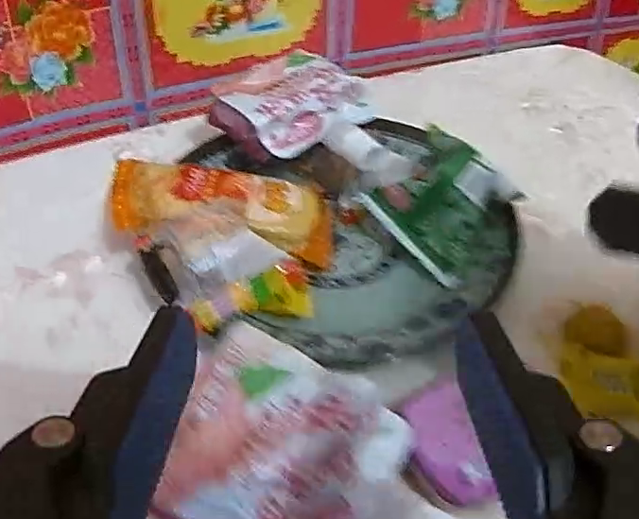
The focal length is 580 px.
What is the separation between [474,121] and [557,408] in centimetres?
30.4

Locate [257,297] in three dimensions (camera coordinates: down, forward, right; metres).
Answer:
(0.014, 0.210, -0.022)

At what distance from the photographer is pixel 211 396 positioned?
178 mm

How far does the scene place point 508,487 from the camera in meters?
0.087

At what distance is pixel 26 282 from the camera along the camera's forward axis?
253 millimetres

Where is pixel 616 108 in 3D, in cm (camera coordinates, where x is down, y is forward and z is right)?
(-10.3, 37.0, 21.7)

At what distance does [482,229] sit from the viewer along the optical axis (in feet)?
0.855

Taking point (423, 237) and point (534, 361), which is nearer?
point (534, 361)

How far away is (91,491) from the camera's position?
7.3 centimetres

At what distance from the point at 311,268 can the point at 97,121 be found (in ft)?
0.658

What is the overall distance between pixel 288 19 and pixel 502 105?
160 millimetres

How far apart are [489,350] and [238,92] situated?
220 mm

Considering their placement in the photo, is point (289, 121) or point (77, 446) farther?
point (289, 121)

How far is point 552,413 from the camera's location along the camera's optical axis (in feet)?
0.281

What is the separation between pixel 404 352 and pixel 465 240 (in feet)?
0.213

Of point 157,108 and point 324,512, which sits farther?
point 157,108

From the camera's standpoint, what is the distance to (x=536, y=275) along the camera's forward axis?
261 millimetres

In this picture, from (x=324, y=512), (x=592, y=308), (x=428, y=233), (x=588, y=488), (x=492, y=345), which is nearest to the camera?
(x=588, y=488)

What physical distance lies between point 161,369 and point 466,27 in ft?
1.370

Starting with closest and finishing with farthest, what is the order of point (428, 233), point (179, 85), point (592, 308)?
point (592, 308) → point (428, 233) → point (179, 85)

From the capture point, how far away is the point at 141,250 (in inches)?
9.28

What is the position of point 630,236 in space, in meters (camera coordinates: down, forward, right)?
(-0.003, 0.129, 0.077)

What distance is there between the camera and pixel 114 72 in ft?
1.116
